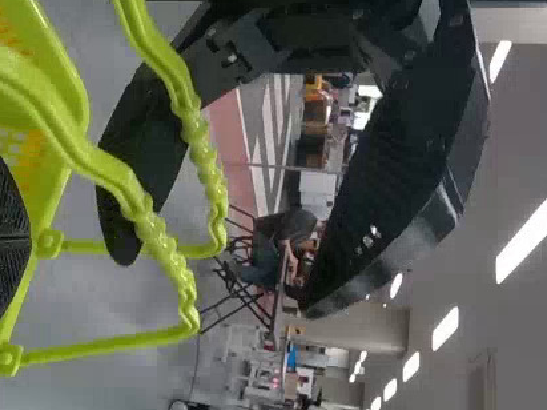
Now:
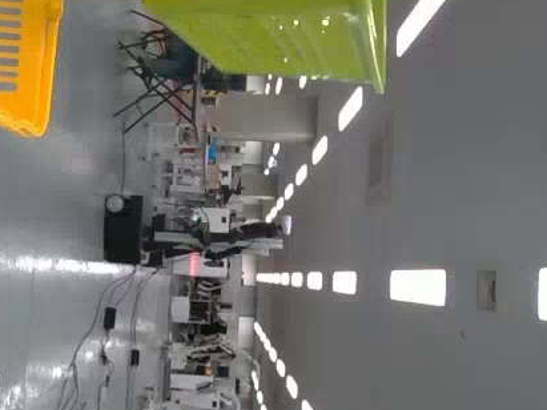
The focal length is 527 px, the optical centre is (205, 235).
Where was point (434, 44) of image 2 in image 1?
[540, 275]
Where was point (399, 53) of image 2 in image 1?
[499, 280]
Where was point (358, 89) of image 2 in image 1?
[454, 310]
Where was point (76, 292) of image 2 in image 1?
out of view
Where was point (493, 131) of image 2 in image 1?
out of view
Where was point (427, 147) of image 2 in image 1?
[540, 388]
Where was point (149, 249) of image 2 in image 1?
out of view
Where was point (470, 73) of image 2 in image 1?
out of view
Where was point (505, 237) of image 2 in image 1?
out of view
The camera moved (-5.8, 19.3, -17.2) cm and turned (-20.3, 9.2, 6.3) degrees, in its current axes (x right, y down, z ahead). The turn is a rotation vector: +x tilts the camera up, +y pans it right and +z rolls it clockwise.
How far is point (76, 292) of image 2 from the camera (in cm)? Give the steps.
Match in image 1: out of view, so can't triangulate
Depth ~ 379.1 cm
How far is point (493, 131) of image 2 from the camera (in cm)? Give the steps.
Match in image 1: out of view, so can't triangulate
Depth ~ 333.1 cm
